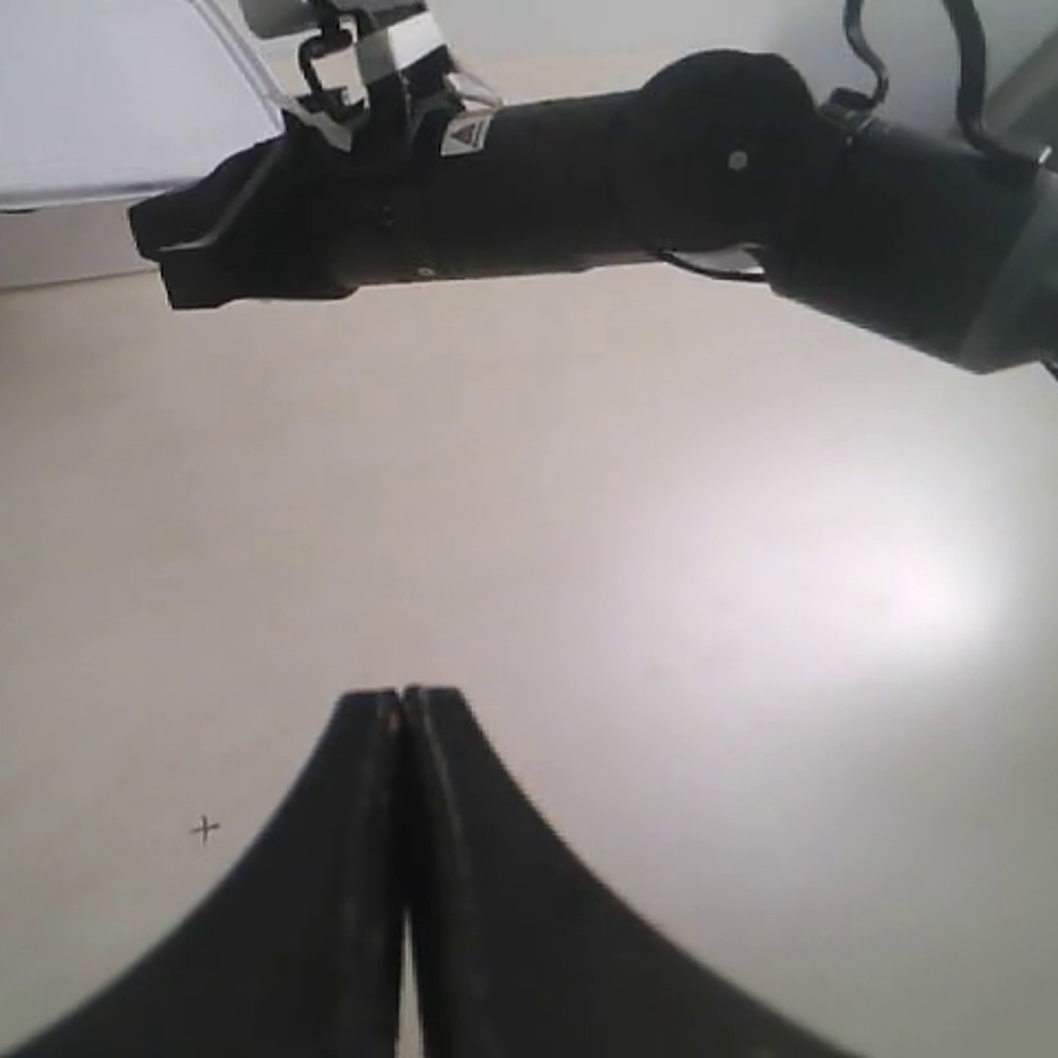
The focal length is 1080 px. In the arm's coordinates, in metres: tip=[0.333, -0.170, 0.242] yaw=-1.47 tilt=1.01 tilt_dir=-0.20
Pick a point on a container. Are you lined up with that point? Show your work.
Container: pixel (23, 155)
Going straight down, the gripper lands at: (5, 1039)
Gap right in the image ≈ -0.060 m
Gap up in the image ≈ 0.306 m
Image right, in the arm's axes = (cos(yaw), sin(yaw)) = (cos(-1.47), sin(-1.47)) = (0.101, -0.995)
Image up, in the arm's axes = (-sin(yaw), cos(yaw)) = (0.995, 0.101)
Move = gap right × image right + gap up × image up = -0.060 × (0.101, -0.995) + 0.306 × (0.995, 0.101) = (0.298, 0.091) m
Goal = tip + move = (0.333, -0.170) + (0.298, 0.091) = (0.631, -0.079) m
Length of the move = √(0.298² + 0.091²) = 0.312 m
Lined up (within 0.02 m)? 0.312 ≥ 0.02, so no
